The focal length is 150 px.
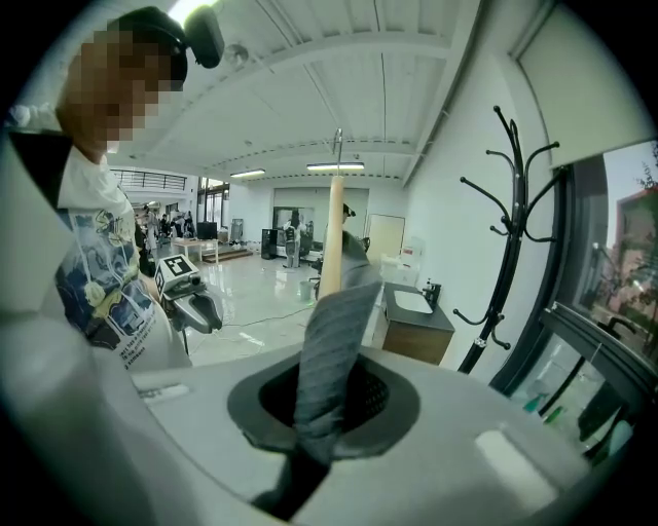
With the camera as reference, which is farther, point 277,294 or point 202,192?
point 202,192

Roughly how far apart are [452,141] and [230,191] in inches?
259.15

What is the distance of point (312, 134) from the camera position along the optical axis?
2.31m

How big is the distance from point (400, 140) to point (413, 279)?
2385 mm

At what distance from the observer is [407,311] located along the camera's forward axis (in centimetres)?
106.8

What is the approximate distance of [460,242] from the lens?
3.363 ft

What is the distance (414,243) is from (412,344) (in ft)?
4.89

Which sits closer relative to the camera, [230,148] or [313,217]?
[230,148]

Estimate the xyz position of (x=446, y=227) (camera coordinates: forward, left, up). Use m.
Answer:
(1.322, -1.161, 0.346)

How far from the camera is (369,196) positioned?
4.18 meters

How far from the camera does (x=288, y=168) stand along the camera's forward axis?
4.02m

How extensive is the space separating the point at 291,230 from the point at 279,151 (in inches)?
83.66

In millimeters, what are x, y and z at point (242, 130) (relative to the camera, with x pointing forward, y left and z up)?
(2069, 1580, 2357)

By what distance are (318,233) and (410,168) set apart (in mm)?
3173

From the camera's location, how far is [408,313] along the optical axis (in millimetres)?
1037

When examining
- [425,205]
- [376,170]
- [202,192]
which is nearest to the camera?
[425,205]

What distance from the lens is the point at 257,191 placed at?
16.145 ft

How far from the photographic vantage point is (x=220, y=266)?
375.8 cm

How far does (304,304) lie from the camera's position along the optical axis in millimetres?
2532

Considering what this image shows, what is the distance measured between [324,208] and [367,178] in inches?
61.95

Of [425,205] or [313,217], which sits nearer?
[425,205]

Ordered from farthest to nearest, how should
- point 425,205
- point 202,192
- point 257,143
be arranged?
1. point 202,192
2. point 257,143
3. point 425,205

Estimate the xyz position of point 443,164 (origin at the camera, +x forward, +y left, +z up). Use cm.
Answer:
(143.4, -135.3, 116.5)
